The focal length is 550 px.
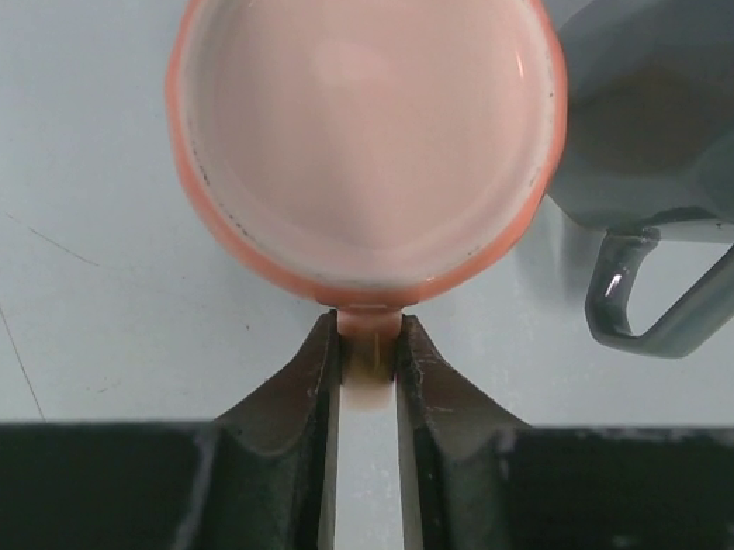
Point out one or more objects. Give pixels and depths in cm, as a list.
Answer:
- grey mug (710, 86): 10.3 cm

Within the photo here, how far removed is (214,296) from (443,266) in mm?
109

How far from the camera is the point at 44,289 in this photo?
0.628 ft

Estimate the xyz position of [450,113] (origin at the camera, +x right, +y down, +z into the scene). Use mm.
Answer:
(17, -32, 108)

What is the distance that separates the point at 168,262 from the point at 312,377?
0.367 ft

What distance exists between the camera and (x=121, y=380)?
0.197 meters

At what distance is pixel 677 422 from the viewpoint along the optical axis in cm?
20.9

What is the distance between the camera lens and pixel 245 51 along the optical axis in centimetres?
10.6

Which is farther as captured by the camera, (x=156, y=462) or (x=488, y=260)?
(x=488, y=260)

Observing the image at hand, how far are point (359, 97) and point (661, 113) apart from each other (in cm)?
6.7

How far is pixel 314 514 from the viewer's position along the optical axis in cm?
7.1

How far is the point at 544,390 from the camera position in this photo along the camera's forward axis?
8.05 inches

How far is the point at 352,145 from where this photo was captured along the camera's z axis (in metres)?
0.108

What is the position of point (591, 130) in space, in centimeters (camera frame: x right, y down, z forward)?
(6.0, -3.9, 14.5)

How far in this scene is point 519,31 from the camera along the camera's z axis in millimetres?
106

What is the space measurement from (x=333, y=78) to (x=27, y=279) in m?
0.145

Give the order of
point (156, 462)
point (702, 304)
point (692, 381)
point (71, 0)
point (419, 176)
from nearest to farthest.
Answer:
point (156, 462) → point (419, 176) → point (702, 304) → point (71, 0) → point (692, 381)

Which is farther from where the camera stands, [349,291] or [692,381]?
[692,381]
